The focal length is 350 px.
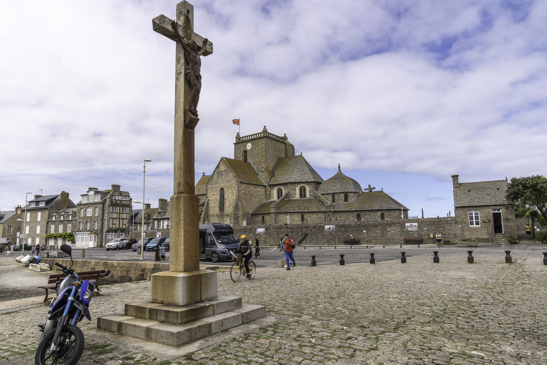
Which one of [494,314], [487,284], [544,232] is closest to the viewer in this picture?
[494,314]

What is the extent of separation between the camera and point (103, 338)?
4895mm

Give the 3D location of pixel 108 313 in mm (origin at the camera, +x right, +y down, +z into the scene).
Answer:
(-3215, 2553, 6898)

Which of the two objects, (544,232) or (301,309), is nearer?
(301,309)

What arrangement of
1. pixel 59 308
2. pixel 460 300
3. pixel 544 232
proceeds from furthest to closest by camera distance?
1. pixel 544 232
2. pixel 460 300
3. pixel 59 308

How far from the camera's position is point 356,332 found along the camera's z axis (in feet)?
16.2

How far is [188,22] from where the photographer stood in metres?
6.36

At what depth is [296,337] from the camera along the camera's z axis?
15.5ft

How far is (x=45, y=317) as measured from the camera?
6918 mm

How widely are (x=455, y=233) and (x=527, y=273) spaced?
25.5 meters

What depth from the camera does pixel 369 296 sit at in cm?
778

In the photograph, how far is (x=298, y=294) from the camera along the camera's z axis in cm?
820

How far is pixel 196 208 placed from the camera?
19.1 feet

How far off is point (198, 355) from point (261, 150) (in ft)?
181

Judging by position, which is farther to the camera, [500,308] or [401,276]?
[401,276]

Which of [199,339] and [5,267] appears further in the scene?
[5,267]

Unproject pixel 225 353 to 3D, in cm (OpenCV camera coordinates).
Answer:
(-57, 202, 420)

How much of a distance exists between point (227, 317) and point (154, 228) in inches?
2534

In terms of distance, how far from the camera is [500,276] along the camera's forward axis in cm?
1087

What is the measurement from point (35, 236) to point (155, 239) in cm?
4354

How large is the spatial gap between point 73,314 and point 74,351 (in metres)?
0.65

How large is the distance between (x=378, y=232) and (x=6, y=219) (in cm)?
7151

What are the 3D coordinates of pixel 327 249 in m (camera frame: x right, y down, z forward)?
(5.23, 6.41, 34.03)
